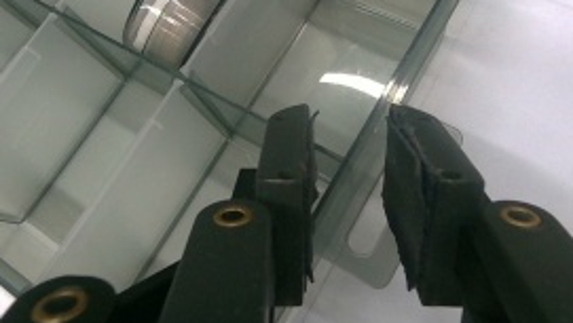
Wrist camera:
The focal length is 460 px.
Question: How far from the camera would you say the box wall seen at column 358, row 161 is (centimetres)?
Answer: 9.1

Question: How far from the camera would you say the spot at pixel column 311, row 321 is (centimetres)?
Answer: 13.5

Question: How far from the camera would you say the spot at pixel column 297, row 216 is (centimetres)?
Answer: 7.5

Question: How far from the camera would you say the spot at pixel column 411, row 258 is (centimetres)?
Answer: 8.1

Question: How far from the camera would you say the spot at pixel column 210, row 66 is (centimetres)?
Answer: 12.6

